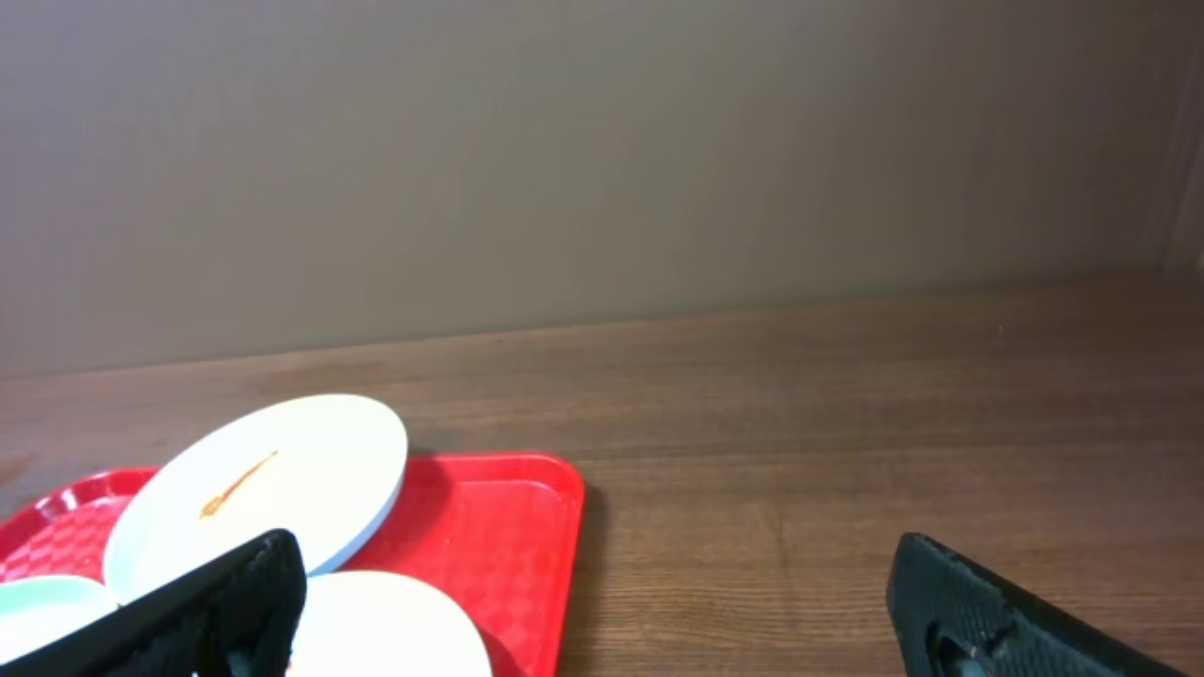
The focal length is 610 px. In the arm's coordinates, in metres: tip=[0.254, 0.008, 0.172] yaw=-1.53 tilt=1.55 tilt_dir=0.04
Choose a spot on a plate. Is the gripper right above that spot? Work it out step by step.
Plate: at (298, 469)
Spot straight below the gripper: below the picture
Offset right in the picture ≈ -0.235 m
Offset up in the picture ≈ 0.277 m
Picture right, in the arm's axes = (cos(yaw), sin(yaw)) = (cos(-1.53), sin(-1.53)) = (0.041, -0.999)
Picture up, in the arm's axes = (-sin(yaw), cos(yaw)) = (0.999, 0.041)
Move = offset right × picture right + offset up × picture up = -0.235 × (0.041, -0.999) + 0.277 × (0.999, 0.041) = (0.267, 0.246) m
New position = tip + move = (0.254, 0.008) + (0.267, 0.246) = (0.521, 0.254) m
Length of the move = √(0.267² + 0.246²) = 0.363 m
Lined up (within 0.02 m)? 0.363 ≥ 0.02, so no
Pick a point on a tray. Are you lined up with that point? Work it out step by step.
Tray: at (478, 529)
Spot straight below the gripper: below the picture
Offset right in the picture ≈ -0.095 m
Offset up in the picture ≈ 0.214 m
Picture right, in the arm's axes = (cos(yaw), sin(yaw)) = (cos(-1.53), sin(-1.53)) = (0.041, -0.999)
Picture up, in the arm's axes = (-sin(yaw), cos(yaw)) = (0.999, 0.041)
Move = offset right × picture right + offset up × picture up = -0.095 × (0.041, -0.999) + 0.214 × (0.999, 0.041) = (0.210, 0.104) m
New position = tip + move = (0.254, 0.008) + (0.210, 0.104) = (0.464, 0.112) m
Length of the move = √(0.210² + 0.104²) = 0.234 m
Lined up (within 0.02 m)? 0.234 ≥ 0.02, so no
